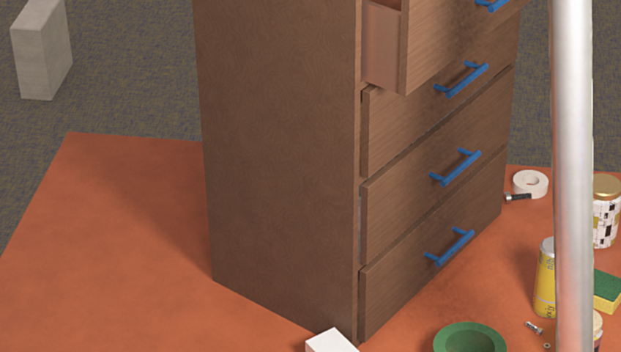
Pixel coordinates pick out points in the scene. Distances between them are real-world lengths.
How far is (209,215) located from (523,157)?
6.541 feet

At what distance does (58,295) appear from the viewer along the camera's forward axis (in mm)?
2102

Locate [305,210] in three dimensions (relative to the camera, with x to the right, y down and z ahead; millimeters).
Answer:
(-8, 51, 1886)

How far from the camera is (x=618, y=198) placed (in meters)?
2.13

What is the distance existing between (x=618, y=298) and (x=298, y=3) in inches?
30.02

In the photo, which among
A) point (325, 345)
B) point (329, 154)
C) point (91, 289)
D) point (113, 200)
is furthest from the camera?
point (113, 200)

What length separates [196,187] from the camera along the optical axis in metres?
2.35

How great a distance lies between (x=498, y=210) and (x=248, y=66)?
63.3 cm

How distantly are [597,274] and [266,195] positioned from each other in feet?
1.90

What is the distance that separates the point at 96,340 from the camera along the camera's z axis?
2.01m

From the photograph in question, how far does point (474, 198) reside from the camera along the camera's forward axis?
83.64 inches

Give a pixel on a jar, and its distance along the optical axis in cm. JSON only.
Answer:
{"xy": [605, 209], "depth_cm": 212.9}

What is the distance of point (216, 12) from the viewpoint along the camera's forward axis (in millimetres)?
1798

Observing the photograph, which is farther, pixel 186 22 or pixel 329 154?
pixel 186 22

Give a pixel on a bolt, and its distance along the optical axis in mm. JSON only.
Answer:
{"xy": [515, 197], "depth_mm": 2286}

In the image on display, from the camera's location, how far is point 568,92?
1.48 metres

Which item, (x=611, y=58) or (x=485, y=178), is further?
(x=611, y=58)

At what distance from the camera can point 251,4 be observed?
1.74 metres

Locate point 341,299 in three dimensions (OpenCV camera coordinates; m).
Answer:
(0.048, 0.189, 1.934)
